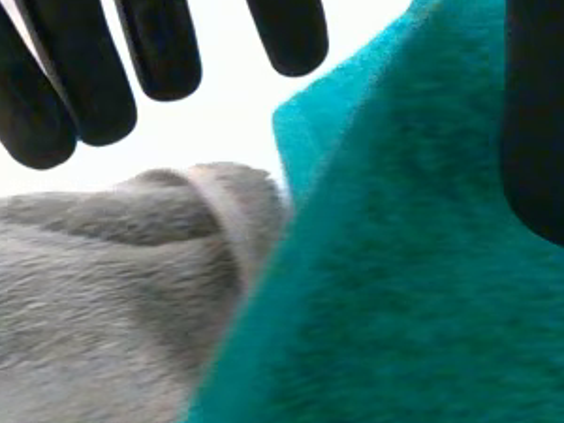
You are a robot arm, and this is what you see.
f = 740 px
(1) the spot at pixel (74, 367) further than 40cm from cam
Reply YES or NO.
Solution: NO
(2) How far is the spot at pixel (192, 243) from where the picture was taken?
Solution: 8.5in
